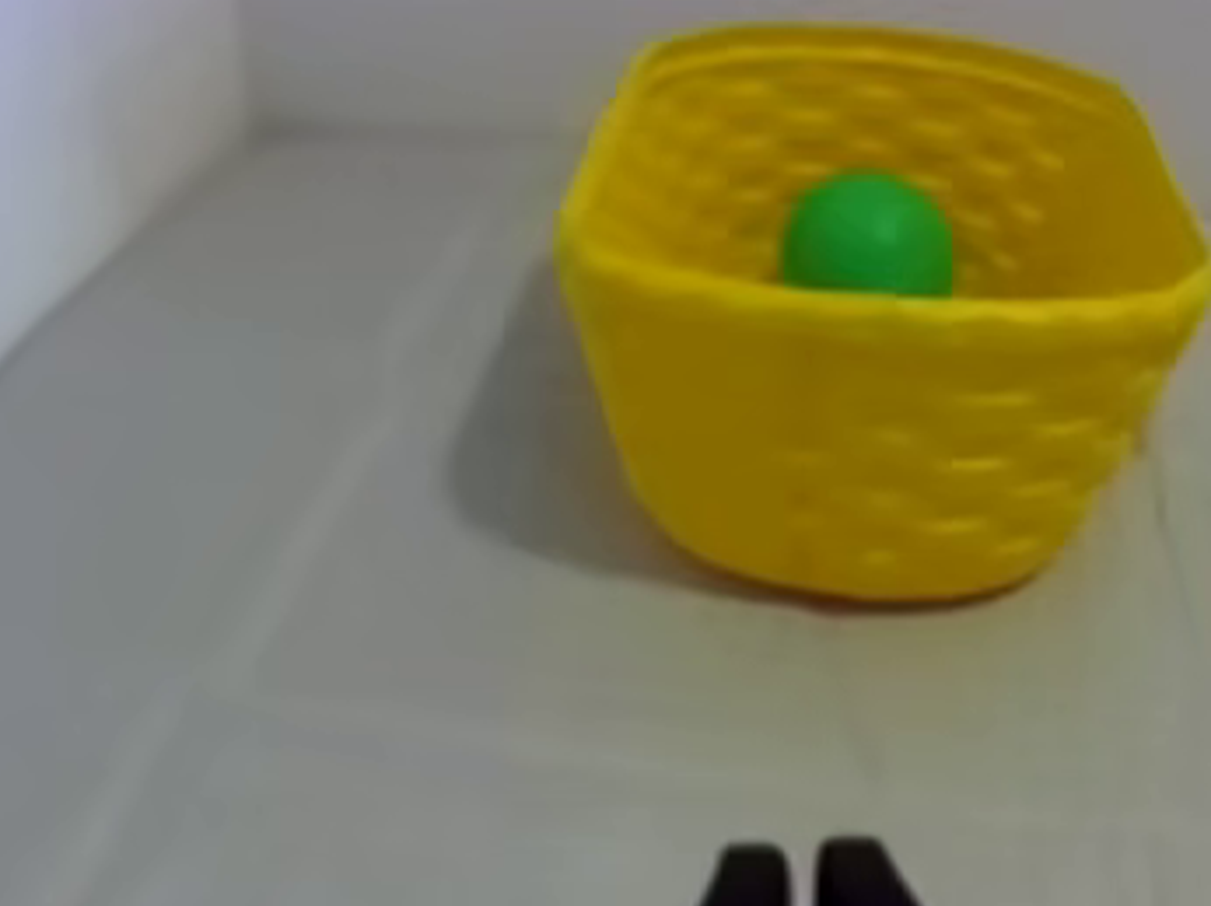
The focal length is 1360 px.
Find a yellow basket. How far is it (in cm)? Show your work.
Position in the image: (876, 439)
Opposite edges: (563, 262), (1170, 363)
Size in pixels = √((1170 − 563)² + (363 − 262)²) = 615 px
True size ≈ 17.3 cm
Depth = focal length × true size / size in pixels = 1360 × 17.3 / 615 = 38.3 cm
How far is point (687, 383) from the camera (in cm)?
36.5
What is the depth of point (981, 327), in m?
0.336
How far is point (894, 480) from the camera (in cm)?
37.9
